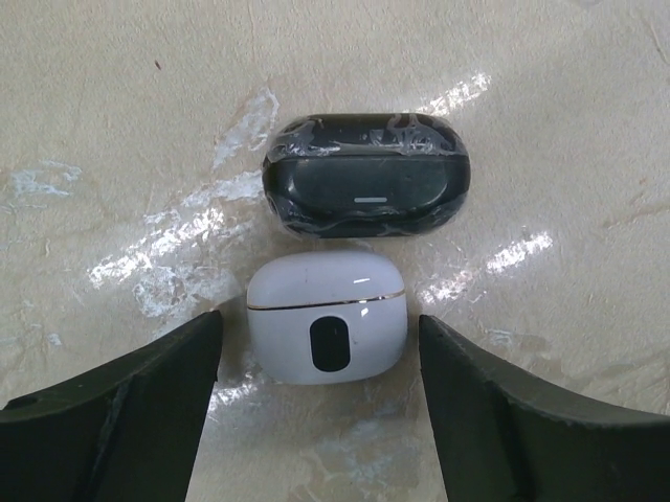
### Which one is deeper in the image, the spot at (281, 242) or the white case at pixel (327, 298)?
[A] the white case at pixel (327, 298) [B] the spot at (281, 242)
B

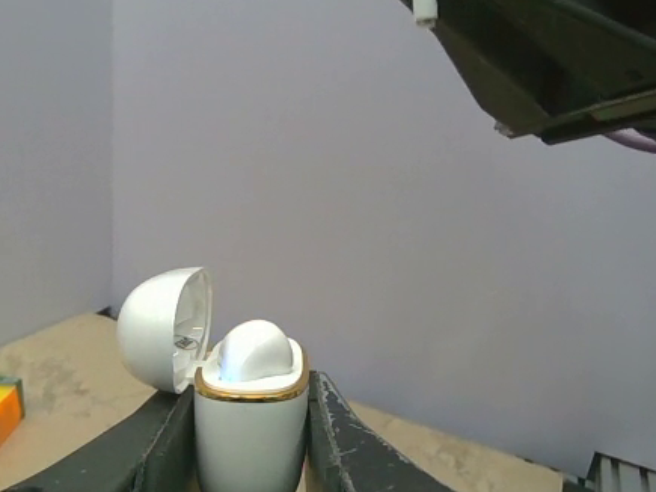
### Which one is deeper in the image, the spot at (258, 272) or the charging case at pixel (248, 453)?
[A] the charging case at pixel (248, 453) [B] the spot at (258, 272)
B

